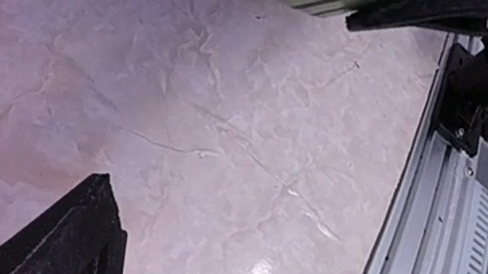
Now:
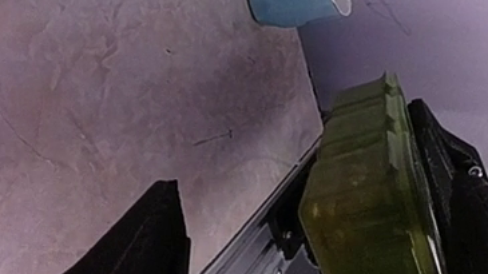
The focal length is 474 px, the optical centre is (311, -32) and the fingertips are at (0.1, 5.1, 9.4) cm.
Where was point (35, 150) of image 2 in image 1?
[173, 148]
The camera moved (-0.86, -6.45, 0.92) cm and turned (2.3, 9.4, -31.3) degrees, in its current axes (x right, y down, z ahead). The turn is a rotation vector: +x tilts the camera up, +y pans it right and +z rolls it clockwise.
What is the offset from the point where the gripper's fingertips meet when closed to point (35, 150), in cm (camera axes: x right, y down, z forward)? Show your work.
In image 1: (173, 148)
Lens distortion: too large to triangulate
Depth ≈ 25.4 cm
Right of the camera ≈ -17.9 cm
Down from the camera ≈ 11.7 cm
Offset = (right, down, depth) - fingertips = (-17.9, 11.7, 25.4) - (0.1, 5.1, 9.4) = (-18.0, 6.6, 16.0) cm
If I closed now, would that point be between the fingertips? no
